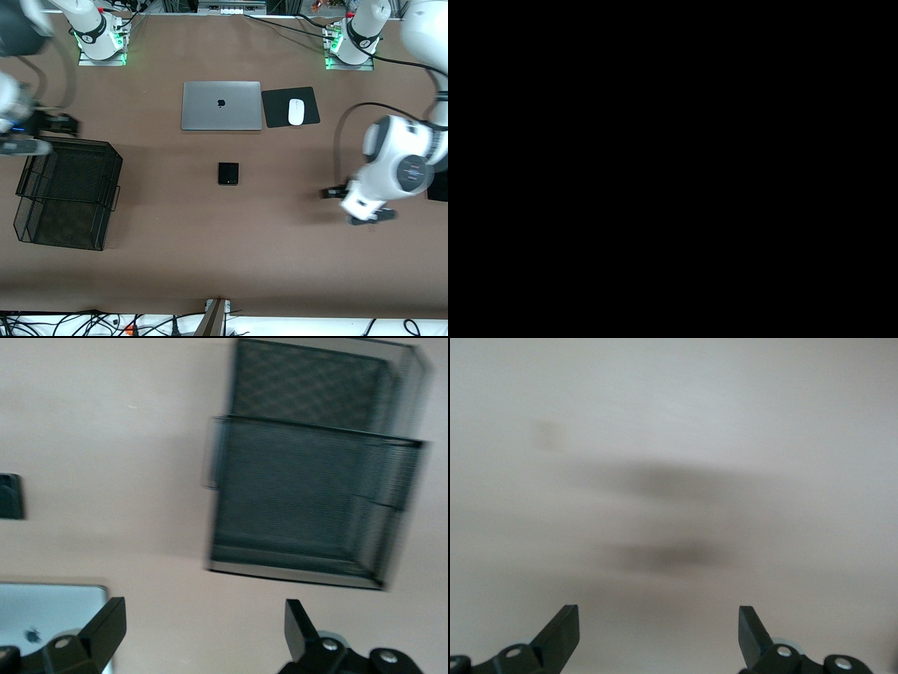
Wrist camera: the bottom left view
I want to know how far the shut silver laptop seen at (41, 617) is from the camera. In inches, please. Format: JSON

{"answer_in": 21.2}

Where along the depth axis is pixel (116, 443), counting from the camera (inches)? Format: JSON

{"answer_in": 18.4}

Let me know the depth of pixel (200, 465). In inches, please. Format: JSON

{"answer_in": 18.7}

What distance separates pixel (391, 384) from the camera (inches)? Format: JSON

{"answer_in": 16.5}

